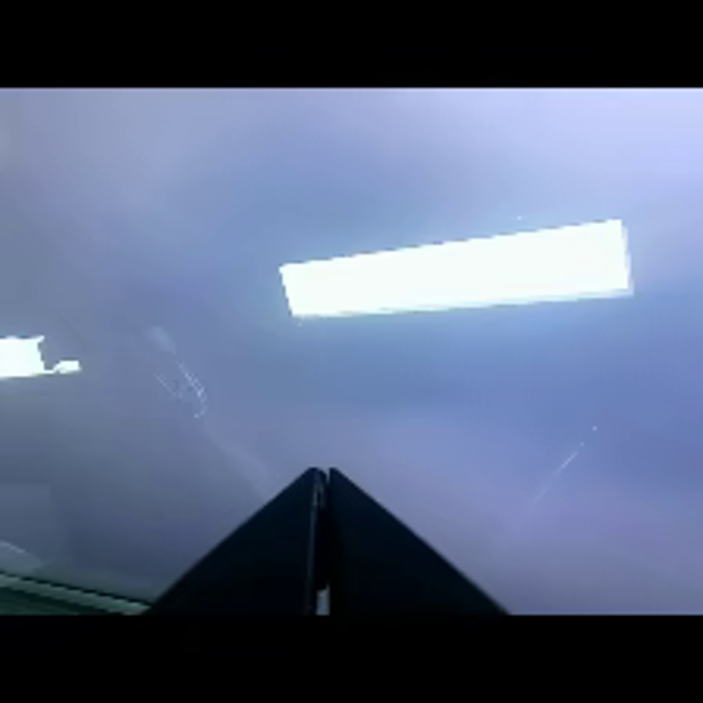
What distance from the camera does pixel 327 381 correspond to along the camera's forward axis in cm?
36.1

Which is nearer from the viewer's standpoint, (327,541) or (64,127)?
(327,541)

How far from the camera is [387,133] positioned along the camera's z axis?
298 mm

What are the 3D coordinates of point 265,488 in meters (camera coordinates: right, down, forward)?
(-0.023, 0.056, 0.414)

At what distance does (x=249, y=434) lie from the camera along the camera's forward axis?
40.6 centimetres

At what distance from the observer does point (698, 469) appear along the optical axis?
0.278 m

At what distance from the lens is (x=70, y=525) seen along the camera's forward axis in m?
0.549

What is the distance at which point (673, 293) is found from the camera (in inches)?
10.27

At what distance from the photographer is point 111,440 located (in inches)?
18.91

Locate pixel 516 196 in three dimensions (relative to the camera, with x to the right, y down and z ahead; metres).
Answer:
(0.082, -0.075, 0.278)

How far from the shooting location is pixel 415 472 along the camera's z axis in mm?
351

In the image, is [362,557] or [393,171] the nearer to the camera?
[362,557]

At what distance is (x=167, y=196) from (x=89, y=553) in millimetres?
301

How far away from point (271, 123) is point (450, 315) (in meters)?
0.119

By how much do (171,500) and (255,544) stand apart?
14.14 inches

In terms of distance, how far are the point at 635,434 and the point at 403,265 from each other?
0.387ft

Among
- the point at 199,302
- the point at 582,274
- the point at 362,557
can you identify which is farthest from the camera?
the point at 199,302

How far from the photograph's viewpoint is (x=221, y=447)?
0.422 metres

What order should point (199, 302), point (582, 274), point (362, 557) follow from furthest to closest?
point (199, 302) > point (582, 274) > point (362, 557)

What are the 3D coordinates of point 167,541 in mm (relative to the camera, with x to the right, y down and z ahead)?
(-93, 102, 488)

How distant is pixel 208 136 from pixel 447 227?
130 mm

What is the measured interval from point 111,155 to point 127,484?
0.712ft

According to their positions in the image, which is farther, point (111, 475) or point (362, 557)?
point (111, 475)
